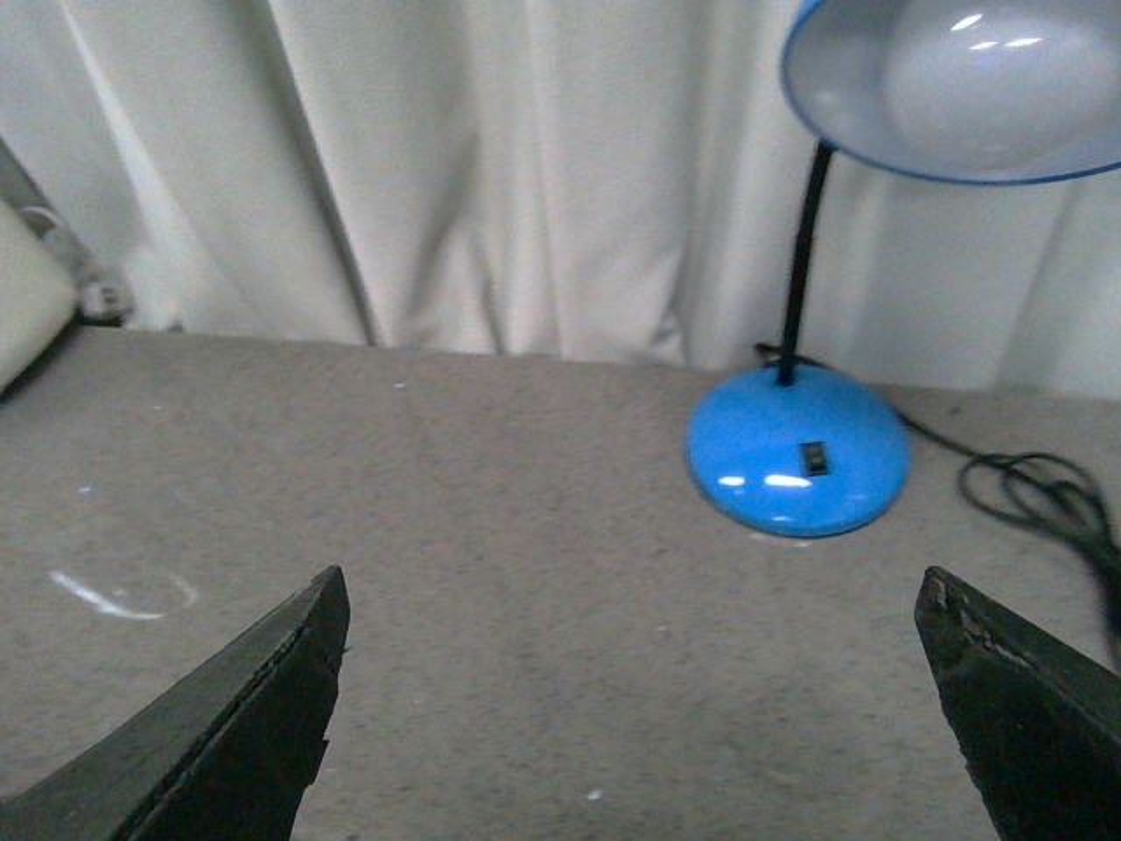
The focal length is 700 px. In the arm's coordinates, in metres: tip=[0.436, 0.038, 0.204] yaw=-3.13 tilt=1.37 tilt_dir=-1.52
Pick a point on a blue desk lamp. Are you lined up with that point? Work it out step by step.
Blue desk lamp: at (958, 91)
Spot straight below the gripper: below the picture
Offset right in the picture ≈ 0.104 m
Offset up in the picture ≈ 0.145 m
Picture right, in the arm's axes = (cos(yaw), sin(yaw)) = (cos(-3.13), sin(-3.13)) = (-1.000, -0.012)
Picture up, in the arm's axes = (-sin(yaw), cos(yaw)) = (0.012, -1.000)
Move = offset right × picture right + offset up × picture up = 0.104 × (-1.000, -0.012) + 0.145 × (0.012, -1.000) = (-0.102, -0.146) m
Goal = tip + move = (0.436, 0.038) + (-0.102, -0.146) = (0.334, -0.108) m
Length of the move = √((-0.102)² + (-0.146)²) = 0.178 m
Lined up (within 0.02 m)? 0.178 ≥ 0.02, so no
